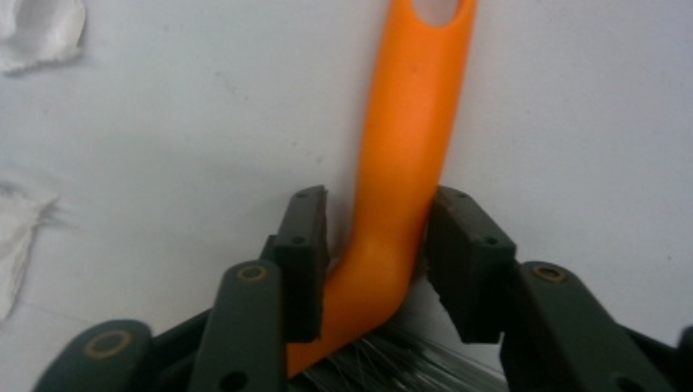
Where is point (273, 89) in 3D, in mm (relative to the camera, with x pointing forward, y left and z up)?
(109, 22, 33)

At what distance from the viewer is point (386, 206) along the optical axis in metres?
0.094

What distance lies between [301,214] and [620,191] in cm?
9.9

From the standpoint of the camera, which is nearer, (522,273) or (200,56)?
(522,273)

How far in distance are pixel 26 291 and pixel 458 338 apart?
0.444ft

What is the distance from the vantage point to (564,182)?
4.27 inches

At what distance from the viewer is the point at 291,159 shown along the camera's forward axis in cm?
10.9

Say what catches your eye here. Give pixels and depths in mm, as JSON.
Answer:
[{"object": "orange brush handle", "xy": [414, 139], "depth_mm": 92}]

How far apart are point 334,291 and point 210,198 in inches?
1.94

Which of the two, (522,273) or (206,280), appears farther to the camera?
(206,280)

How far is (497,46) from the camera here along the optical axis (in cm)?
10.8

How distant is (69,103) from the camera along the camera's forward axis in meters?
0.110

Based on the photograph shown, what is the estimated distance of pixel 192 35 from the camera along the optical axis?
10.9cm

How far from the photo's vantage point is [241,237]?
0.110 meters

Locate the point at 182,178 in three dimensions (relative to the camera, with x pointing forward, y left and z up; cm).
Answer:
(11.0, 5.1, 0.5)

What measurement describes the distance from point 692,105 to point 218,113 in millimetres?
145

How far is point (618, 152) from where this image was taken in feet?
0.355
